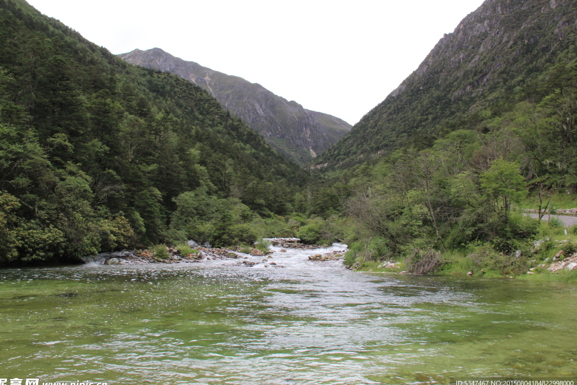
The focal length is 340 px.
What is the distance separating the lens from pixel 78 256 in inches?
1081

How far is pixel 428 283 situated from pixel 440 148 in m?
48.4

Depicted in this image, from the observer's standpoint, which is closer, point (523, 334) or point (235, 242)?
point (523, 334)

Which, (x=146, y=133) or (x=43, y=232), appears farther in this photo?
(x=146, y=133)

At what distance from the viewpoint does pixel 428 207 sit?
26.6 meters

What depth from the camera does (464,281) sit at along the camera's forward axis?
18.0 metres

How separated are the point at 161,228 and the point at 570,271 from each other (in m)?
40.0

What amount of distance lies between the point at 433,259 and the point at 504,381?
17.7 m

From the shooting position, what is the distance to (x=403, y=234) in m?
26.9

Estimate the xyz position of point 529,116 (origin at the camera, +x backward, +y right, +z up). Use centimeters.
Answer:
(-4398, 3043, 955)

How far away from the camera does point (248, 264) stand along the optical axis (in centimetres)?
3101

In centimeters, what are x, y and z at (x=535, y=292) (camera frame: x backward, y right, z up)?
(-1333, 947, -385)

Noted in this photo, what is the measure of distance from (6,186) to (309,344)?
27.9 m

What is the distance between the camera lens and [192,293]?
14728mm

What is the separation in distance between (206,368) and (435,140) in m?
81.5

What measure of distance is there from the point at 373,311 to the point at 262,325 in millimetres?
3898

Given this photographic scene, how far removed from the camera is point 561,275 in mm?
16172

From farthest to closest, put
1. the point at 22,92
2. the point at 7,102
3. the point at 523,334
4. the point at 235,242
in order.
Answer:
the point at 235,242
the point at 22,92
the point at 7,102
the point at 523,334

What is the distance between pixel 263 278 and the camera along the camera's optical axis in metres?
21.0

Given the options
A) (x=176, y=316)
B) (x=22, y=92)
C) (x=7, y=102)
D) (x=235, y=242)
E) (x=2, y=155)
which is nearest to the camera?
(x=176, y=316)

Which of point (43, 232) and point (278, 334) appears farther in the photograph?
point (43, 232)

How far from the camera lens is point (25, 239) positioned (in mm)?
23313

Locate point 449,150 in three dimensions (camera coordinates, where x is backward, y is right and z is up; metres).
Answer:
(-47.05, 21.80, 5.70)
